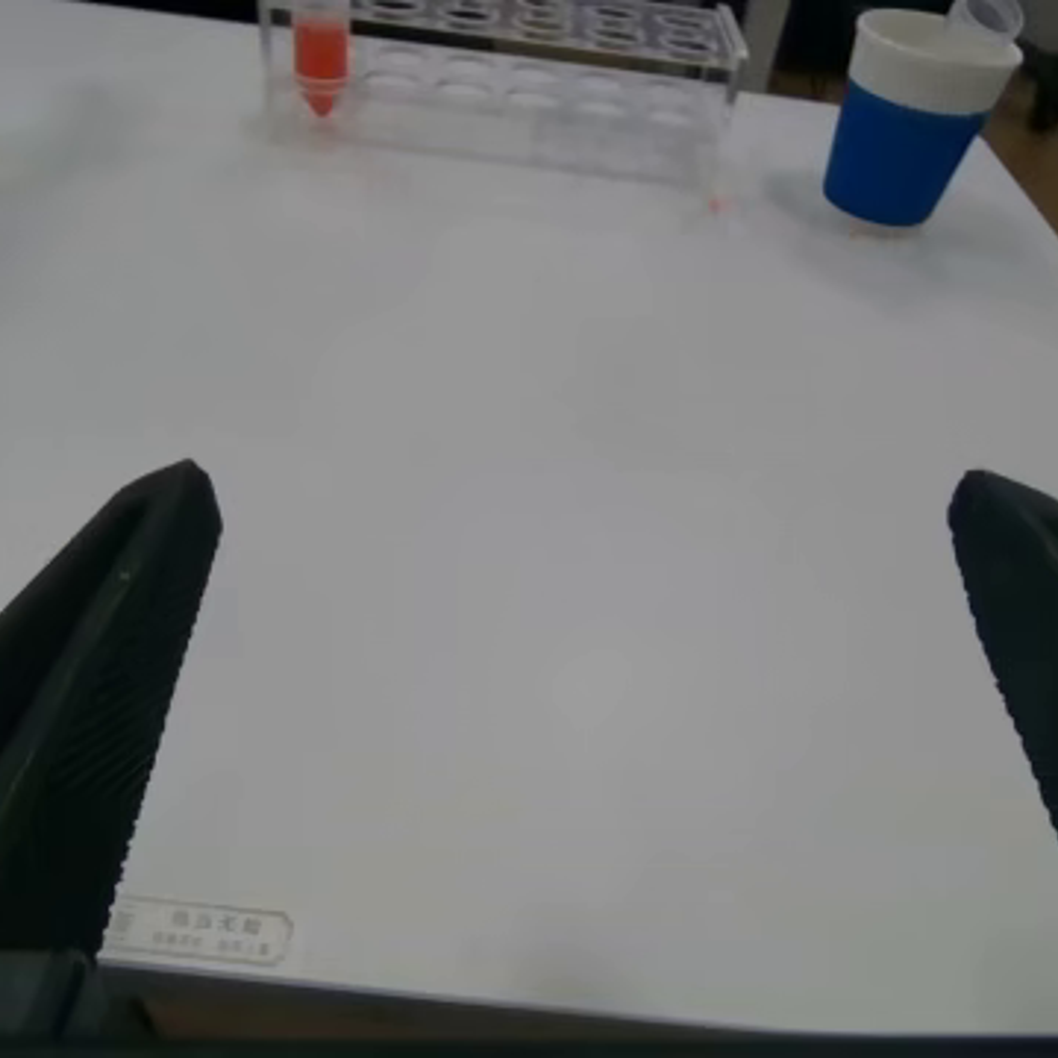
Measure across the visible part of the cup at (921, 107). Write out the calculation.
True size ≈ 6.5 cm
Edge pixels: (846, 91), (981, 120)
Size in pixels = √((981 - 846)² + (120 - 91)²) = 138 px
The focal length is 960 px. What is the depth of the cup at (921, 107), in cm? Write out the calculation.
Depth = focal length · true size / size in pixels = 960 · 6.5 / 138 = 45.2 cm
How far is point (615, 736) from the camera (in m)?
0.265
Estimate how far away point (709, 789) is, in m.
0.256
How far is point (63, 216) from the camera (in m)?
0.425
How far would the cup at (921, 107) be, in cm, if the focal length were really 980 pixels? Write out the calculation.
Depth = focal length · true size / size in pixels = 980 · 6.5 / 138 = 46.2 cm
